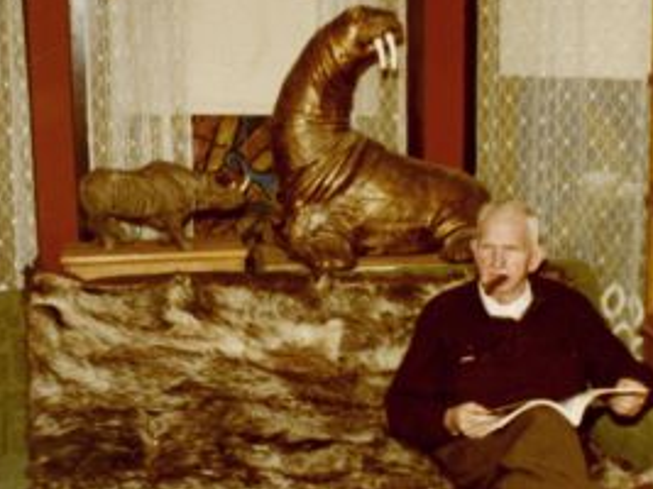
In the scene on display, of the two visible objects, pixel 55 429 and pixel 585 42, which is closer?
pixel 55 429

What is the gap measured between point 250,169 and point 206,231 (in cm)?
33

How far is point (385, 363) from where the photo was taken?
3609 millimetres

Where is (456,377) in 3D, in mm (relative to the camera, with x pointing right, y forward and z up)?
(344, 3197, -354)

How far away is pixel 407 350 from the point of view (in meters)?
3.41

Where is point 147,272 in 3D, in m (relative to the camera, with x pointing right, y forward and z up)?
(-0.57, 3.79, -0.09)

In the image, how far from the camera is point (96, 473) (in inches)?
119

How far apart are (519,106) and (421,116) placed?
36cm

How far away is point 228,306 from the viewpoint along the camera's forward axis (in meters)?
3.63

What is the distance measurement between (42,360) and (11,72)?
3.64ft

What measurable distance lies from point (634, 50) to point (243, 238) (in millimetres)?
1510

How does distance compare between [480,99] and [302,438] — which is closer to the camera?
[302,438]

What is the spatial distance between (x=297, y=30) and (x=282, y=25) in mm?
54

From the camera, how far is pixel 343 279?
3.71 m

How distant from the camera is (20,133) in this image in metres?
4.09

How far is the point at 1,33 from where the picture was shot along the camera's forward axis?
4004mm

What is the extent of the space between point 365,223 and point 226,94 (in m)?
0.73

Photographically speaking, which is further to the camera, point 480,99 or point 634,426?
point 480,99

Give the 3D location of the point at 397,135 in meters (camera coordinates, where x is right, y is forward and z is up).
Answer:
(0.26, 4.29, 0.39)

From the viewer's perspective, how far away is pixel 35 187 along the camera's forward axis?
4162 millimetres

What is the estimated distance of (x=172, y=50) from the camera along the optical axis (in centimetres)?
408
